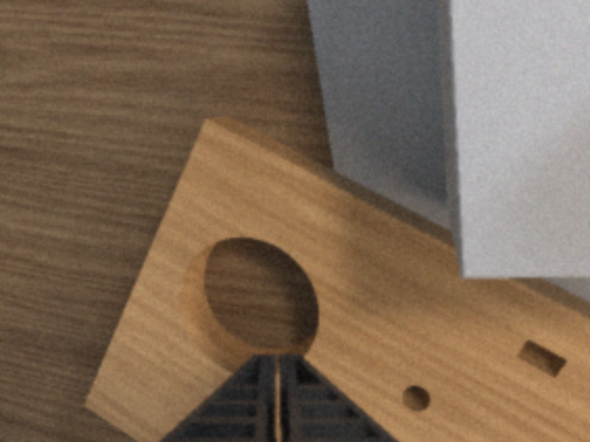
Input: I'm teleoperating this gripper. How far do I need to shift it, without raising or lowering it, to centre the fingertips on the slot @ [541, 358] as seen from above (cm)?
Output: 6 cm
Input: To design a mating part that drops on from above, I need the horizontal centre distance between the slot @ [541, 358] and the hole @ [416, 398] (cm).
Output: 3 cm
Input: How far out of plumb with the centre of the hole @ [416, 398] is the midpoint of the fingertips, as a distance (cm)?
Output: 4 cm
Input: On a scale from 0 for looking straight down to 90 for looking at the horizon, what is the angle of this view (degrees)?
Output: 18 degrees
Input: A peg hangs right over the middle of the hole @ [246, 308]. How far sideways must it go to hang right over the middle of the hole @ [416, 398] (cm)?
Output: 5 cm
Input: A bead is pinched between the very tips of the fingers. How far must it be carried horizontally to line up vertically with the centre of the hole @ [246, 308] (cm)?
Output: 2 cm
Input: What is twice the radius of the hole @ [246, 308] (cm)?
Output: 4 cm
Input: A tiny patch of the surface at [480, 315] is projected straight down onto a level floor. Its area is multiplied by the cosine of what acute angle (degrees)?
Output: 0 degrees
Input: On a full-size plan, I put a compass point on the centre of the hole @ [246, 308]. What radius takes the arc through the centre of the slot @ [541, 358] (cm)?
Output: 8 cm
